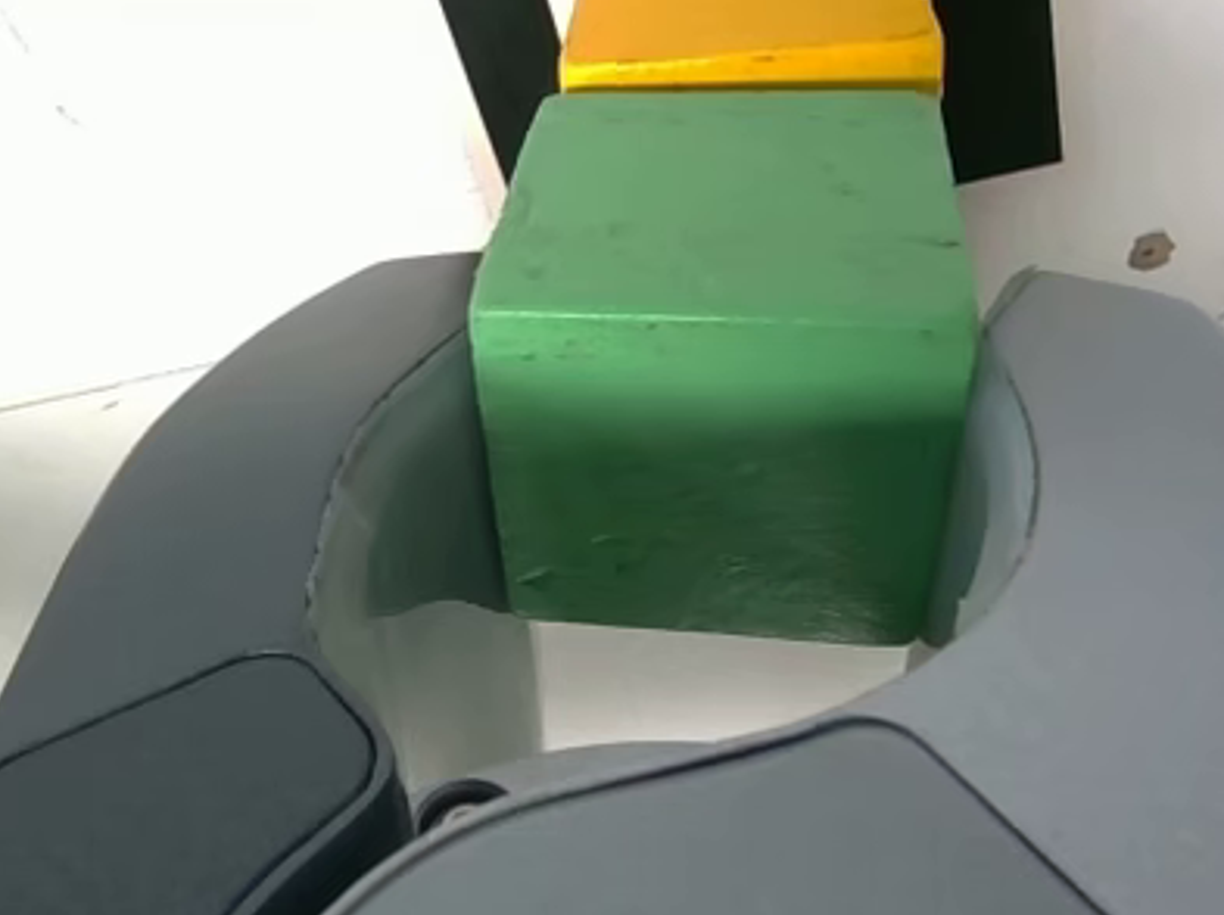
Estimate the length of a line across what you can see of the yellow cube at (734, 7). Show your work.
Physical size ≈ 3.9 cm
Edge pixels: (578, 6), (930, 9)
Size in pixels = √((930 - 578)² + (9 - 6)²) = 352 px
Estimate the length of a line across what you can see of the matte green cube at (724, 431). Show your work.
Physical size ≈ 5.2 cm
Edge pixels: (724, 94), (724, 630)
Size in pixels = 630 - 94 = 536 px
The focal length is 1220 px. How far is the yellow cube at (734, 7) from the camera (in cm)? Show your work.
Depth = focal length × physical size / size in pixels = 1220 × 3.9 / 352 = 13.5 cm
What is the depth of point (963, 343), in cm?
9.1
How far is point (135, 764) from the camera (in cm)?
7.0
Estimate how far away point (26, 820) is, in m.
0.068
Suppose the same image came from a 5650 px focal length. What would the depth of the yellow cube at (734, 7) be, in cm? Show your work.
Depth = focal length × physical size / size in pixels = 5650 × 3.9 / 352 = 62.6 cm
